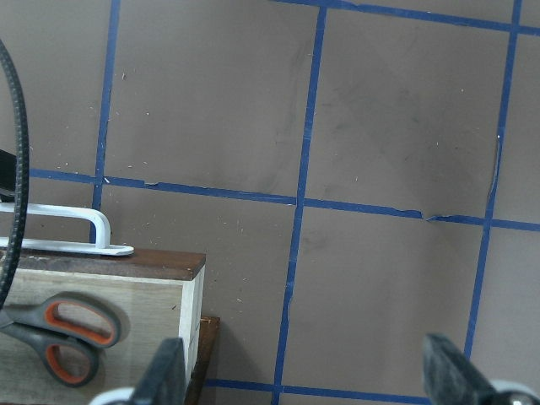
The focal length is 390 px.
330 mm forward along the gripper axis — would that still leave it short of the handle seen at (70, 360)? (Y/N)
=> N
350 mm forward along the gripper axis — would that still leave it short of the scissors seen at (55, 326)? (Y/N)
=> N
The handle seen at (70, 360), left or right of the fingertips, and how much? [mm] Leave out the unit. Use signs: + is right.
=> -195
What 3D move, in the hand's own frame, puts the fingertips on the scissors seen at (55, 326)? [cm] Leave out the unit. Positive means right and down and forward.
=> [-20.5, 7.0, 17.7]
